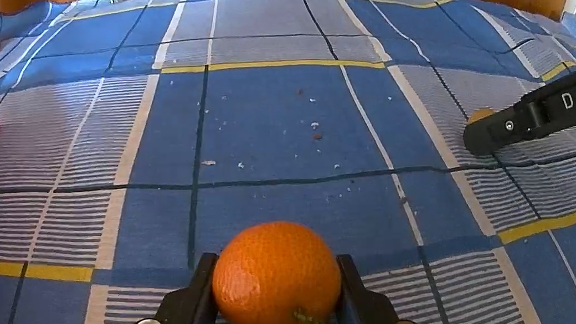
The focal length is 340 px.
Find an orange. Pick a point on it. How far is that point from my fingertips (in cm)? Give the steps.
Where the fingertips would meet: at (274, 263), depth ≈ 13.1 cm
Orange: at (278, 283), depth ≈ 8.8 cm
Forward = object depth − fingertip depth = 8.8 − 13.1 = -4.3 cm
Right of the fingertips ≈ 0.1 cm
Down from the fingertips ≈ -0.6 cm
Straight-line distance = √(forward² + right² + down²) = √((-4.3)² + 0.1² + (-0.6)²) = 4.3 cm
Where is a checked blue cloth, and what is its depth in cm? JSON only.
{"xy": [267, 121], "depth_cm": 19.1}
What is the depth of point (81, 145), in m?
0.174
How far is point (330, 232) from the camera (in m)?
0.141
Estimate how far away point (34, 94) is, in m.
0.208
